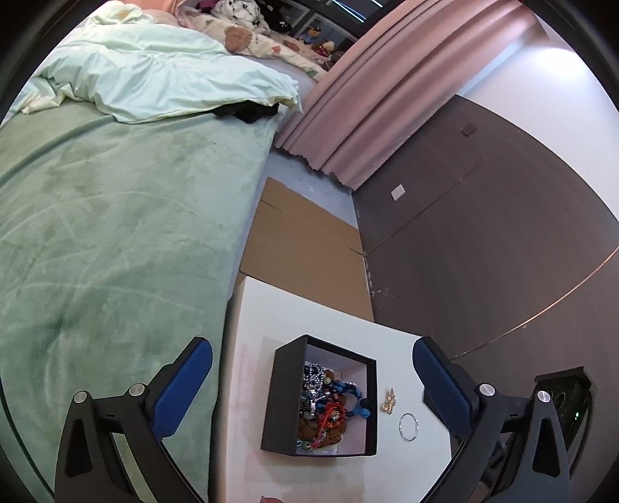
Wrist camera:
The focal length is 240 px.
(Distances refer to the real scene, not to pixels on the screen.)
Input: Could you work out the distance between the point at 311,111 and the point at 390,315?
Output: About 123.8 centimetres.
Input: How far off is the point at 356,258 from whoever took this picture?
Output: It's roughly 132.7 centimetres from the lens.
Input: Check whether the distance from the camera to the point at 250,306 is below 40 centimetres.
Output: Yes.
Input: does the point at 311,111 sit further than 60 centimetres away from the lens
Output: Yes.
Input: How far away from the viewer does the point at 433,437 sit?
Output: About 31.8 centimetres from the camera.
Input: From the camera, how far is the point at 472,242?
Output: 80.6 centimetres or so.
